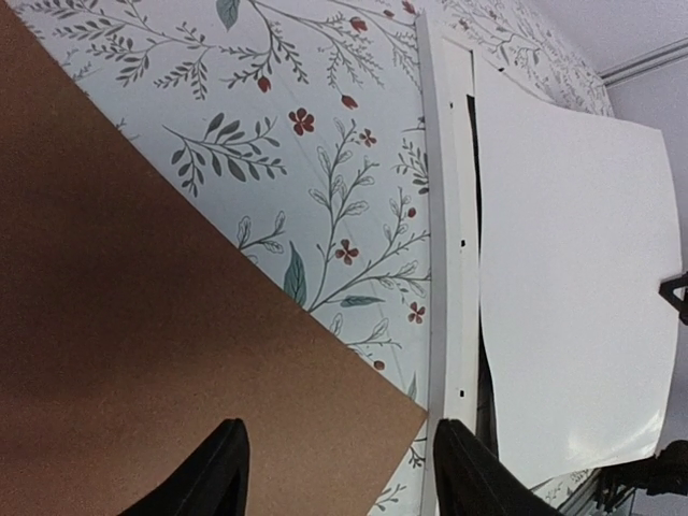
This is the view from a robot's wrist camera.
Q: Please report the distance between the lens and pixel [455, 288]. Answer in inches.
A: ~9.1 in
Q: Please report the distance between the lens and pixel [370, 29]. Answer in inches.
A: ~9.4 in
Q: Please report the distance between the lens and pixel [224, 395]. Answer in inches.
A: ~6.3 in
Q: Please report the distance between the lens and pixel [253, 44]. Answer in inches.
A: ~7.5 in
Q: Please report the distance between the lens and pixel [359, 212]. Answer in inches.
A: ~8.4 in
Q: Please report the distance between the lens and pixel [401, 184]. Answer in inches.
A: ~9.1 in
